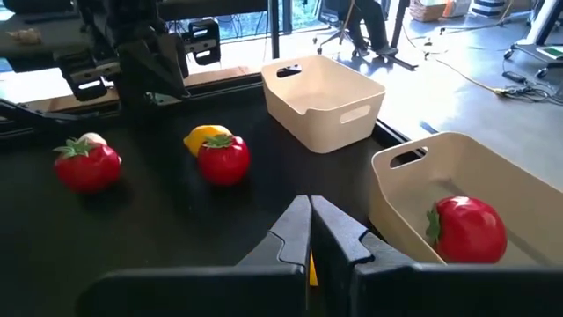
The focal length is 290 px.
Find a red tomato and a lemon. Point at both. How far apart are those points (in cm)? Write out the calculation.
Red tomato: pixel (223, 155), depth ≈ 35.1 cm
Lemon: pixel (194, 140), depth ≈ 40.3 cm
Gap in the image plane ≈ 5.7 cm
Depth gap = 40.3 − 35.1 = 5.2 cm
Total distance = √(gap in the image plane² + depth gap²) = √(5.7² + 5.2²) = 7.7 cm
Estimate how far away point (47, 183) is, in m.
0.395
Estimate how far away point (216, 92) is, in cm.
57.7
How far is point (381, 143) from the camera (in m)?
0.459
